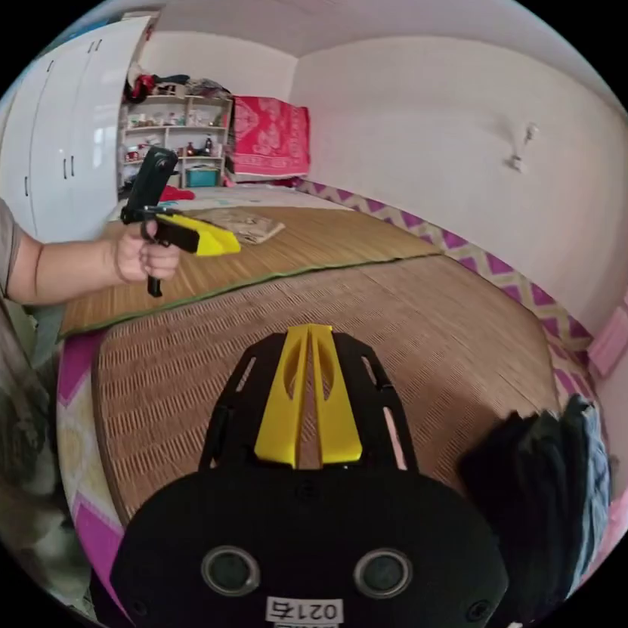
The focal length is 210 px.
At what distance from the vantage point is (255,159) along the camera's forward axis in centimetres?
317.6

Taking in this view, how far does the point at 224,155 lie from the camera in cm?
322.4

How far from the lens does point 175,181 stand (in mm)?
3044

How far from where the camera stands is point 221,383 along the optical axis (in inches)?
16.35

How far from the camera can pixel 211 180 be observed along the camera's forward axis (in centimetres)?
336.8
